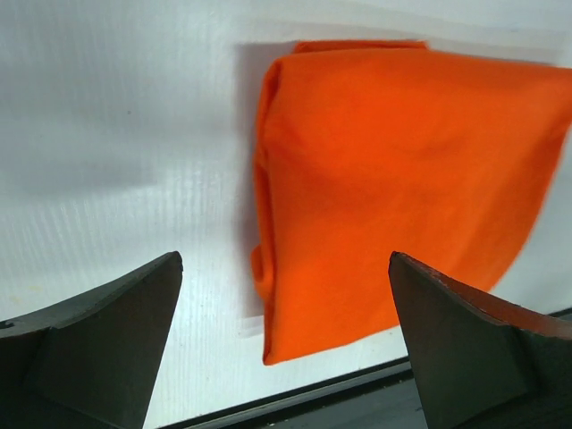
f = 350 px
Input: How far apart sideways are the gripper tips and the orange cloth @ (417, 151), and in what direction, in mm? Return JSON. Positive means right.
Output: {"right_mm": 84}
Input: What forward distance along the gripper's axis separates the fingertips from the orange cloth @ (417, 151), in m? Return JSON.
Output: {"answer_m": 0.091}
